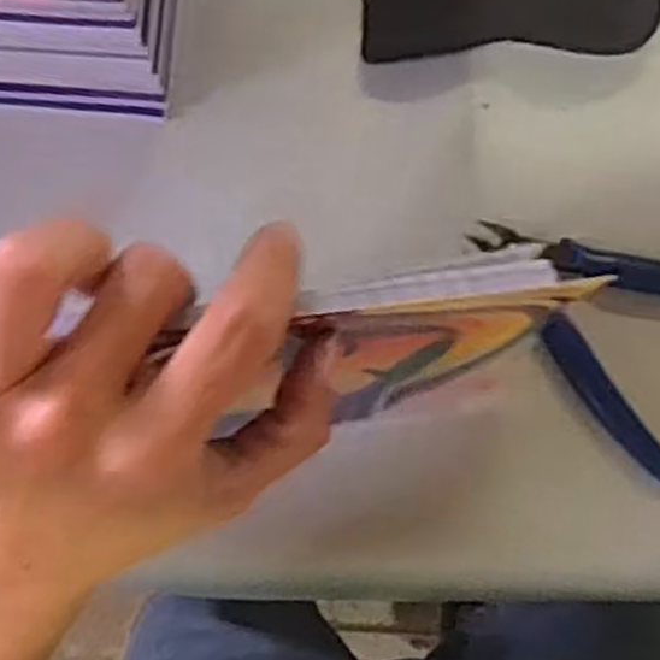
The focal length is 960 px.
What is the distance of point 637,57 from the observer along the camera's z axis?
424 mm

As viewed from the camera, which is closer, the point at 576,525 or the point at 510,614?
the point at 576,525

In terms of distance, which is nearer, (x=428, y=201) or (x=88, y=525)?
(x=88, y=525)

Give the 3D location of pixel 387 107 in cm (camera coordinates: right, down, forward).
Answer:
(2.3, -8.9, 41.9)

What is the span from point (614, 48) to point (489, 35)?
52 millimetres

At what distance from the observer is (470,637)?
0.58m

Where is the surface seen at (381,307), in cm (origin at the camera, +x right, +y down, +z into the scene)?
(1.3, -0.5, 25.0)

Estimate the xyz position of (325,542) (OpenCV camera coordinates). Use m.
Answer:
(-0.002, 0.087, 0.385)

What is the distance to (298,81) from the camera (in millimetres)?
421

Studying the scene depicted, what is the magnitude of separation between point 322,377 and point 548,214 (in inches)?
7.08

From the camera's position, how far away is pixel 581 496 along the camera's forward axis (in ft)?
1.26

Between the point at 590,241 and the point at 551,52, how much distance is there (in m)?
0.08

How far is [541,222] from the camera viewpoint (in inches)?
16.01

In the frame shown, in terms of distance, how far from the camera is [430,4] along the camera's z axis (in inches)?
16.66

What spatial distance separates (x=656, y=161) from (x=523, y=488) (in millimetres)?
145

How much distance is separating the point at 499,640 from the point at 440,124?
305mm

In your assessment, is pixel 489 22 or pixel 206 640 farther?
pixel 206 640

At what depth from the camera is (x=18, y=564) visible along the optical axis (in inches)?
9.91

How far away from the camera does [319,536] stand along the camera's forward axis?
0.38 m

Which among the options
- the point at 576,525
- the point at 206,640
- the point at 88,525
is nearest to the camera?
the point at 88,525

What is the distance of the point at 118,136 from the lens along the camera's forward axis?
1.351ft

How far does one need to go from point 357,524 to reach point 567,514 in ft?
0.28

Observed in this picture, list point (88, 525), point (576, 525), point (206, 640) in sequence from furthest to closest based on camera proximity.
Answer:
point (206, 640)
point (576, 525)
point (88, 525)
